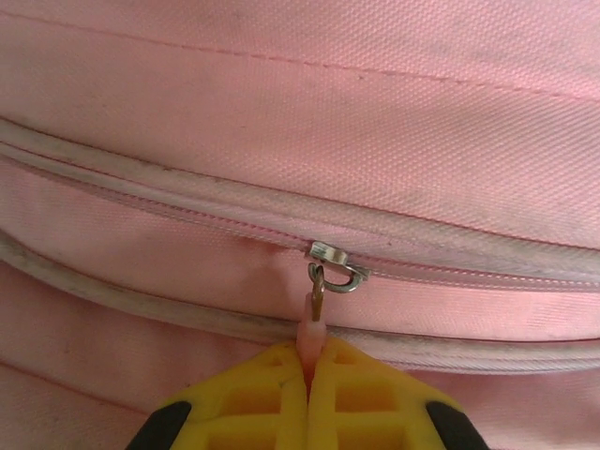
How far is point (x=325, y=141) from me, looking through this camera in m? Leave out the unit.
0.085
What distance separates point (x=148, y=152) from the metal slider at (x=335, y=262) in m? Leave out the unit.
0.054
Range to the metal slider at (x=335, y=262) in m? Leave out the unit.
0.091
